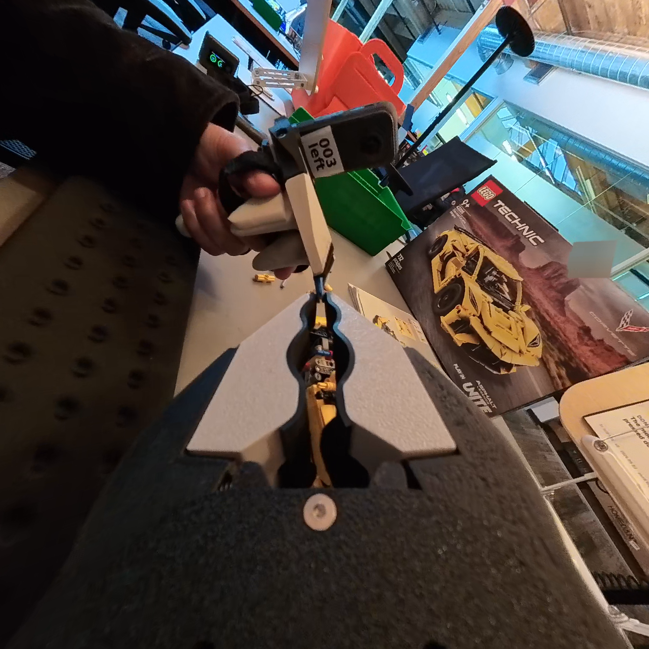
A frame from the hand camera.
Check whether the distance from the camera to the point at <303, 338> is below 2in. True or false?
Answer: false
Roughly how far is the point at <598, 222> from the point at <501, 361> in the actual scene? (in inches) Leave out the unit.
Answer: 186.4
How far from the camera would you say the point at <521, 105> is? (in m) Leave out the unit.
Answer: 4.201
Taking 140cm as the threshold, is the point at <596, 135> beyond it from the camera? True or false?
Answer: true
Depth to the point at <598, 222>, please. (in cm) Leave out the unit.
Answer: 355.6
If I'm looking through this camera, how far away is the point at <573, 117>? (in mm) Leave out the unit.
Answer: 3591
